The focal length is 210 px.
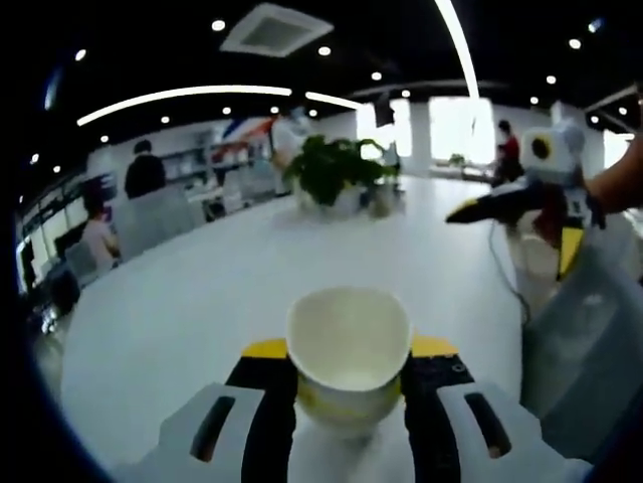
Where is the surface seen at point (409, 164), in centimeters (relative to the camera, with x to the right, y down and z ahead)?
(174.8, -216.2, 510.2)

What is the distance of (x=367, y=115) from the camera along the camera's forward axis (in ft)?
16.659

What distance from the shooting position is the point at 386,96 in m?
1.660

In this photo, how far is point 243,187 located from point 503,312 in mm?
2685

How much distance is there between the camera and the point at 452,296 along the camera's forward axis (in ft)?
1.020

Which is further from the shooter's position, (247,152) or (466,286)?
(247,152)

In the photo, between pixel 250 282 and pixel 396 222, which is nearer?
pixel 250 282

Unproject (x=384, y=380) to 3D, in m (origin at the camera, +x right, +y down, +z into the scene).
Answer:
(0.016, 0.050, 0.069)

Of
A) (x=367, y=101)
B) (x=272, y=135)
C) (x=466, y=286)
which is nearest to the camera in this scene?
(x=466, y=286)

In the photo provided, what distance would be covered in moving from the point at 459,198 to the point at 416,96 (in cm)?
504.2

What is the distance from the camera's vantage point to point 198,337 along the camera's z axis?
0.845ft

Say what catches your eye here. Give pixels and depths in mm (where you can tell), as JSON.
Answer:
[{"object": "paper cup", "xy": [348, 360]}, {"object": "green plant", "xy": [337, 171], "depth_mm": 651}]

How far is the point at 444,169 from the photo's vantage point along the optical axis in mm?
2868

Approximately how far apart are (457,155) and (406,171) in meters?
1.937

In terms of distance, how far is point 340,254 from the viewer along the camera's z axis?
489 mm

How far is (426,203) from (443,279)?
0.592 meters

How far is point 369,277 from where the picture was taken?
1.287ft

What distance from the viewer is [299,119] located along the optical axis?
4.531ft
